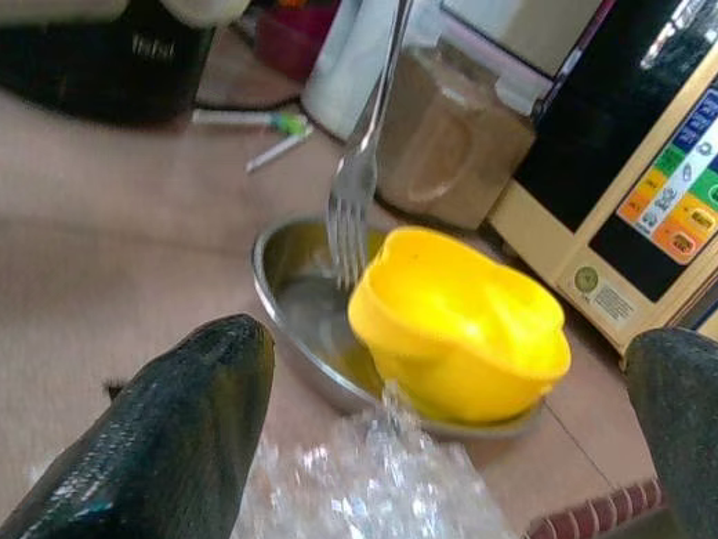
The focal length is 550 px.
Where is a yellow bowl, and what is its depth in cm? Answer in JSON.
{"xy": [457, 321], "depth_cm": 30.1}
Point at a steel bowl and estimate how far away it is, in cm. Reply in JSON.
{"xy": [304, 303], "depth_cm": 29.1}
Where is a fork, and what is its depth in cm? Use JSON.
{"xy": [351, 256], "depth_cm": 27.1}
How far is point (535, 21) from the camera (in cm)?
41.8
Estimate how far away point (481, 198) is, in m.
0.473
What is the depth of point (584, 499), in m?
0.293
